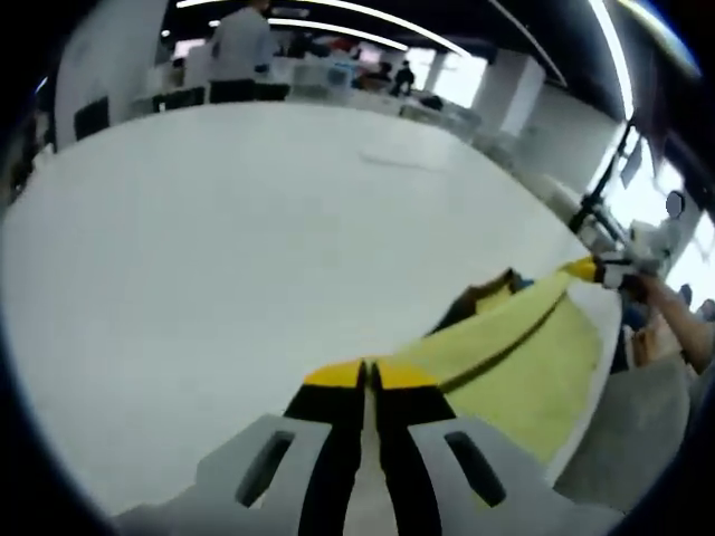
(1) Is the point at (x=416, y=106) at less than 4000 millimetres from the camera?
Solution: Yes
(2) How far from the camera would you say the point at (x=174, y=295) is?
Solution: Approximately 151 millimetres
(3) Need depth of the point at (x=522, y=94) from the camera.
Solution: Approximately 2681 millimetres
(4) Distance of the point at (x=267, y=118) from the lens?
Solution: Approximately 521 millimetres
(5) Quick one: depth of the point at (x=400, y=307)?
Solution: Approximately 211 millimetres
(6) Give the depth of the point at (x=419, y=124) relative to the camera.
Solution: Approximately 983 millimetres
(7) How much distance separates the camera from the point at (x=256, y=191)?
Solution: Approximately 278 millimetres
